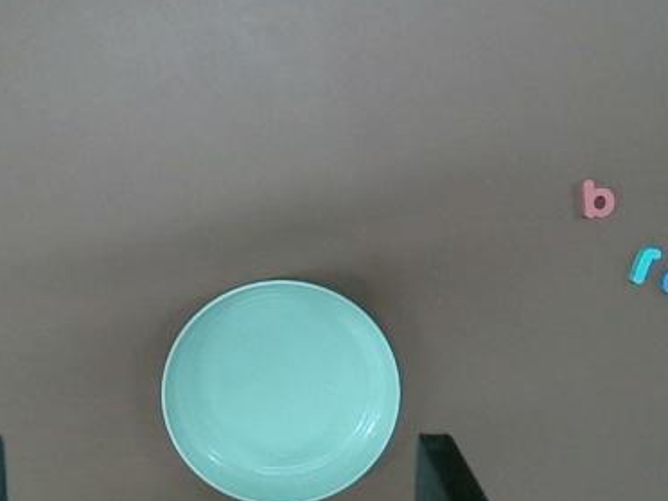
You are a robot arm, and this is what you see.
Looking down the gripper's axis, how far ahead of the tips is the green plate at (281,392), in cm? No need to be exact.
Looking down the gripper's axis, the fingertips are behind the green plate at (281,392) by 42 centimeters.

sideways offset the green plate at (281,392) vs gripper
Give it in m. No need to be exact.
Lining my fingers up with the green plate at (281,392) takes a sideways move of 0.03 meters to the right.

